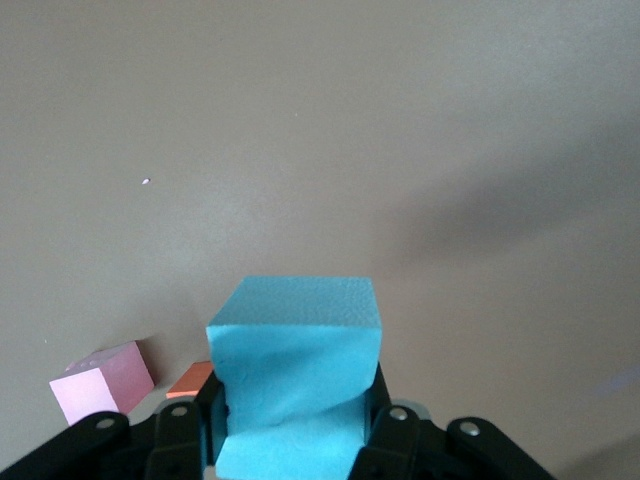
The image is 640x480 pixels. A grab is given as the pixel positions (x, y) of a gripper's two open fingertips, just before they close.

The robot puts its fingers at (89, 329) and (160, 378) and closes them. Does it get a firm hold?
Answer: No

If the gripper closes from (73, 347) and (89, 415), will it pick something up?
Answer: Yes

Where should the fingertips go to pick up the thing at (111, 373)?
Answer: [[89, 343], [111, 408]]

